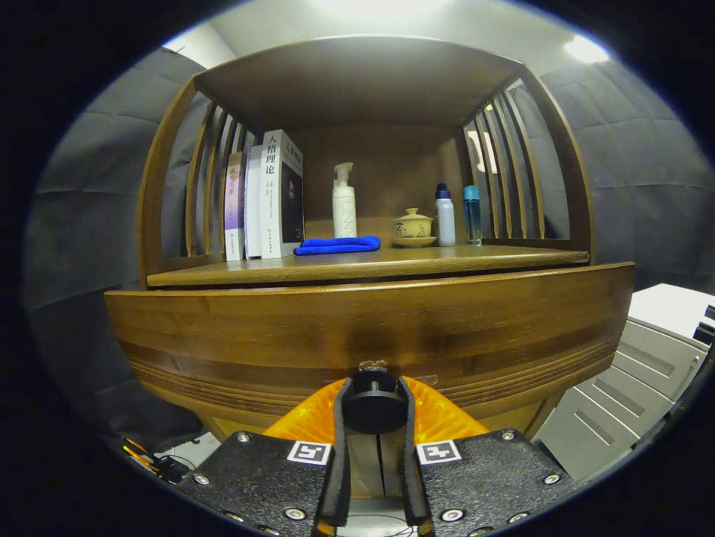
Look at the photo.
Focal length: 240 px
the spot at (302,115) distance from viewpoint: 43.9 cm
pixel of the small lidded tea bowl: (412,227)
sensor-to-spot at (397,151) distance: 51.8 cm
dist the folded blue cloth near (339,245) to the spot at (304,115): 36.8 cm
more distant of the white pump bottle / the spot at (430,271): the white pump bottle
